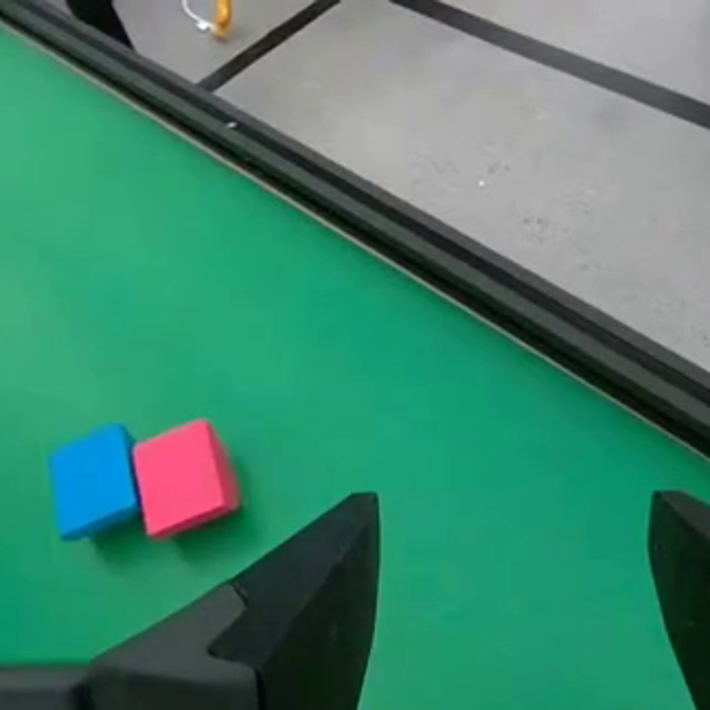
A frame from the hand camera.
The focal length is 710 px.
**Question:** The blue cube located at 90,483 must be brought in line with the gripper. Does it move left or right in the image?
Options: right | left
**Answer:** right

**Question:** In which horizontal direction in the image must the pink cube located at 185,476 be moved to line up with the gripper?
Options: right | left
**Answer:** right

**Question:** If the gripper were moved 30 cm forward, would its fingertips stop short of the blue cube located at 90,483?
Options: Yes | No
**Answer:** No

